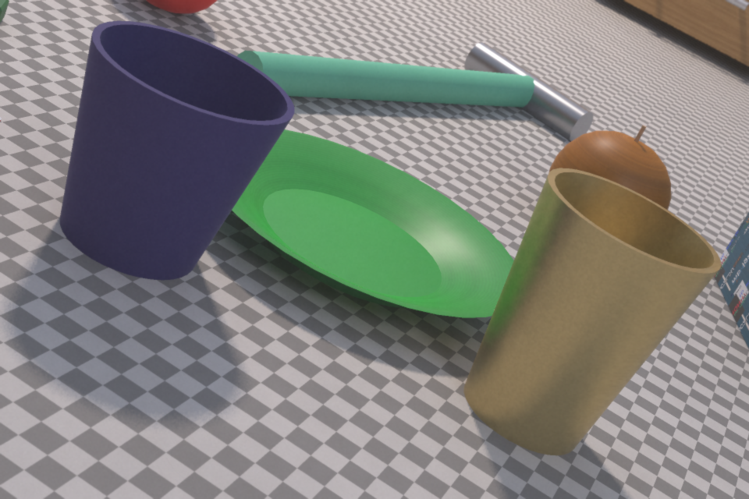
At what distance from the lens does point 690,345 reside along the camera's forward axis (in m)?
0.656

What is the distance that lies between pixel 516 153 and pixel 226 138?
42.7cm

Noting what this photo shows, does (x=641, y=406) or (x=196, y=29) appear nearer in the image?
(x=641, y=406)

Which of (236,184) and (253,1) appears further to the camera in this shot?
(253,1)

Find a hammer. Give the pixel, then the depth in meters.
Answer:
(427, 84), 0.817 meters

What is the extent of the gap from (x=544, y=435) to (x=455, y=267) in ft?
0.437

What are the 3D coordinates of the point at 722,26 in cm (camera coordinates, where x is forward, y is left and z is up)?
(156.2, -44.5, 28.6)

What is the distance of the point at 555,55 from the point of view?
3.888ft

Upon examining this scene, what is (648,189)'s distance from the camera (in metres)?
0.691

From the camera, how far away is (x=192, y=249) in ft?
1.542

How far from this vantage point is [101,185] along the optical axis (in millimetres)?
449

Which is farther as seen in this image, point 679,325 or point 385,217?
point 679,325

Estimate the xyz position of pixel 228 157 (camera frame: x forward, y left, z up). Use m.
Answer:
(0.443, 0.053, 0.034)

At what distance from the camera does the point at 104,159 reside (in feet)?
1.455

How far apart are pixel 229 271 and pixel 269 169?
10.2cm

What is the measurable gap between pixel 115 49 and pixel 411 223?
0.649 feet

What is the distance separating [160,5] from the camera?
759 millimetres

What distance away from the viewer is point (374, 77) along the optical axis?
76.9cm
